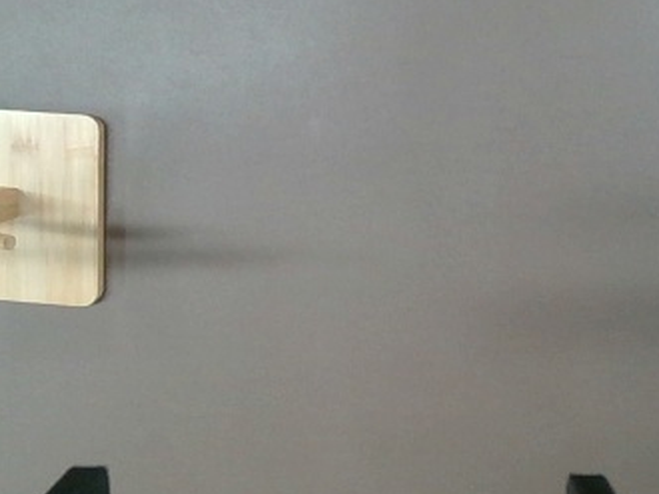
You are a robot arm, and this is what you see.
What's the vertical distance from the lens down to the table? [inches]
24.7 inches
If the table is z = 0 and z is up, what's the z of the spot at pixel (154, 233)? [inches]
0.0 inches
